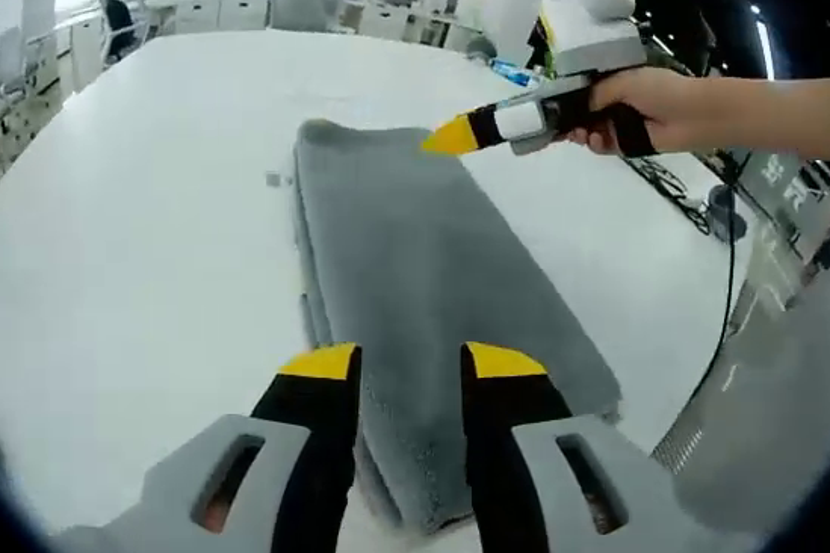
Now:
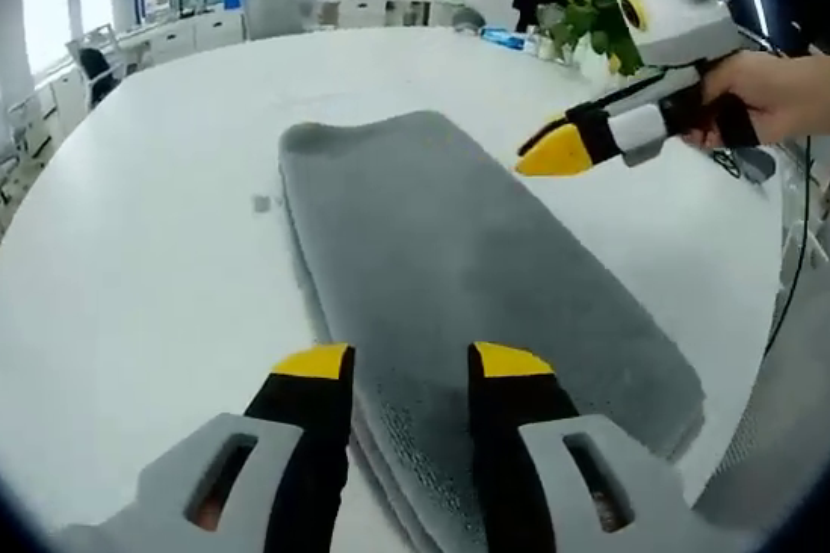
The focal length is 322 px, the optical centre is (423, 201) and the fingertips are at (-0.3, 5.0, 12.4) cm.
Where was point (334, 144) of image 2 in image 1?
[346, 141]
